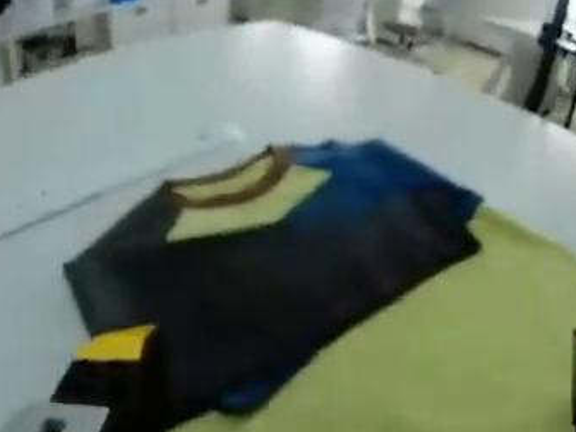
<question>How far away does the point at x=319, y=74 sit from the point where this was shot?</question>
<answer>58.9 centimeters.</answer>
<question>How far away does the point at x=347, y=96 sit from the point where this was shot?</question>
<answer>51.5 centimeters.</answer>
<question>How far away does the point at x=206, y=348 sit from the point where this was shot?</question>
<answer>20.5 centimeters.</answer>
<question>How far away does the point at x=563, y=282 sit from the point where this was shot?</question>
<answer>22.9 centimeters.</answer>
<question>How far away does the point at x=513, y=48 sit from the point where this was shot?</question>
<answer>160.1 centimeters.</answer>
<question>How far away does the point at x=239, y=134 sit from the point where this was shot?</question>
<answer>41.9 centimeters.</answer>
